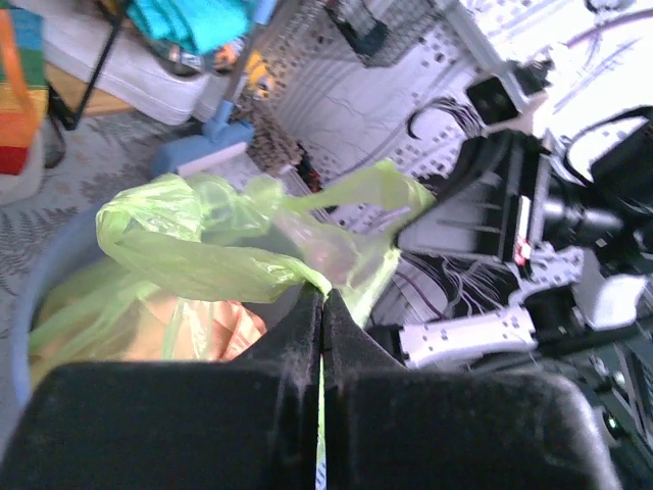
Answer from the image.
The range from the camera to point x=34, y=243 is 19.0in.
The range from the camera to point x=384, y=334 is 26.9in.
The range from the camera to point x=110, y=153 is 24.4in.
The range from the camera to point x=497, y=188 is 10.5in.
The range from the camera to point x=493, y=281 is 33.9in.
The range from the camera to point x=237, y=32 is 21.9in.
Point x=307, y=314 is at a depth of 4.3in.
